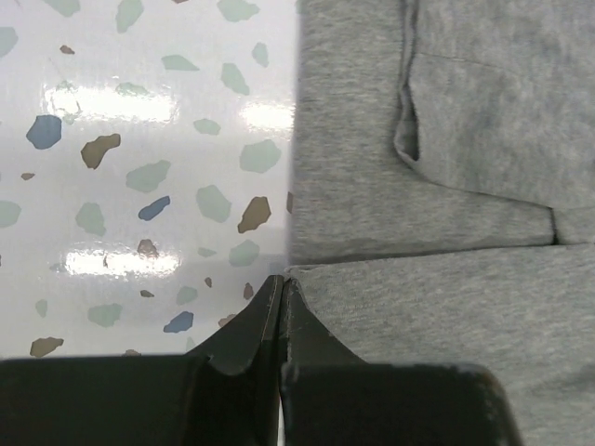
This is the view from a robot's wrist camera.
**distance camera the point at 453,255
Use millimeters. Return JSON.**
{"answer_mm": 183}

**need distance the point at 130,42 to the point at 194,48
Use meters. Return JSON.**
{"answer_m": 0.03}

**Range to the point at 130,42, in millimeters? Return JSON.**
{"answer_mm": 152}

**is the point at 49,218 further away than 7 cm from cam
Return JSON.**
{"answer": true}

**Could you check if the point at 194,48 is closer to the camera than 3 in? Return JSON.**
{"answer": false}

